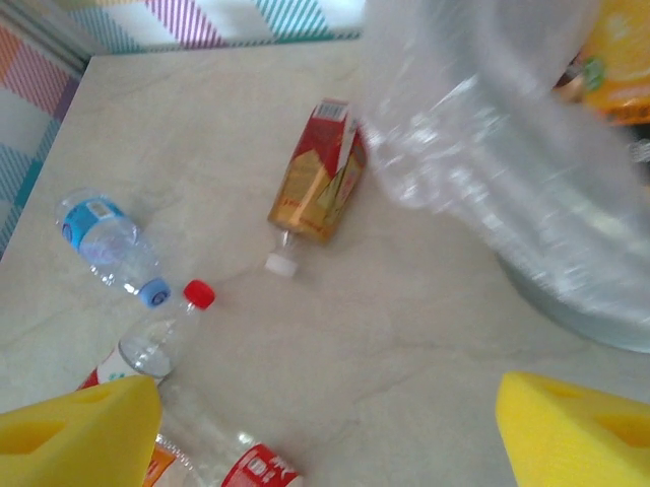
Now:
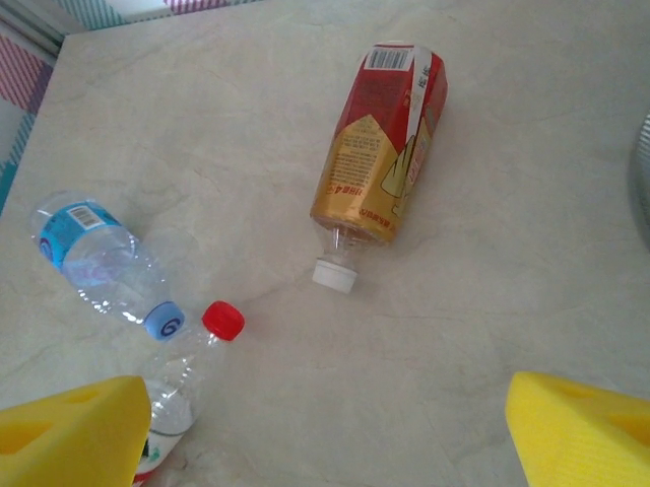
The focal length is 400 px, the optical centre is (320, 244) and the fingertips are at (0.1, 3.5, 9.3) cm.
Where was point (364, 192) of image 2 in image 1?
[303, 206]
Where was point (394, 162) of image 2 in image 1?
[327, 185]
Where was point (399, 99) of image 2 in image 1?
[333, 141]
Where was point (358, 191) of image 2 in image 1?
[299, 204]
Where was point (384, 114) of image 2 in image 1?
[323, 150]
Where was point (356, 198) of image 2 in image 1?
[297, 209]
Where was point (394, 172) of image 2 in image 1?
[327, 193]
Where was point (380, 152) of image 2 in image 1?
[317, 178]
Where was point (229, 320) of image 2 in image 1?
[203, 294]
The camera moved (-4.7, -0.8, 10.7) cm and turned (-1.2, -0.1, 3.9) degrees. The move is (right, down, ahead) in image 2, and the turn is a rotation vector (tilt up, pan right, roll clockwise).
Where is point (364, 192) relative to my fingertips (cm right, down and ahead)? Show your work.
Same point in image 1: (303, 206)
Lens distortion: small
With the camera's turn undone = (303, 206) rotated by (1.2, 0.1, -3.9) degrees = (301, 199)
Parallax in x = 301 − 364 = -63 px
Pixels from centre = 301 − 320 = -19 px
Depth = (focal length × move right − pixels from centre × move ahead) / parallax = (400 × (-4.7) − (-19) × 10.7) / (-63) = (-1880 − (-203.3)) / (-63) = -1676.7 / (-63) = 26.6 cm
Right of the camera = (x − centre x) × depth / focal length = (364 − 320) × 26.6 / 400 = 2.9 cm
Down from the camera = (y − centre y) × depth / focal length = (192 − 244) × 26.6 / 400 = -3.5 cm
Offset = (right, down, depth) − fingertips = (2.9, -3.5, 26.6) − (0.1, 3.5, 9.3) = (2.8, -7.0, 17.3) cm
Is that point where the fingertips would close? no
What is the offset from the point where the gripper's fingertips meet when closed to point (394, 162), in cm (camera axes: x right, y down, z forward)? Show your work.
Same point in image 1: (327, 185)
Lens distortion: small
With the camera's turn undone = (327, 185) rotated by (1.2, 0.1, -3.9) degrees = (323, 176)
Parallax in x = 323 − 394 = -71 px
Pixels from centre = 323 − 320 = 3 px
Depth = (focal length × move right − pixels from centre × move ahead) / parallax = (400 × (-4.7) − 3 × 10.7) / (-71) = (-1880 − 32.1) / (-71) = -1912.1 / (-71) = 26.9 cm
Right of the camera = (x − centre x) × depth / focal length = (394 − 320) × 26.9 / 400 = 5.0 cm
Down from the camera = (y − centre y) × depth / focal length = (162 − 244) × 26.9 / 400 = -5.5 cm
Offset = (right, down, depth) − fingertips = (5.0, -5.5, 26.9) − (0.1, 3.5, 9.3) = (4.9, -9.0, 17.6) cm
Is that point where the fingertips would close? no
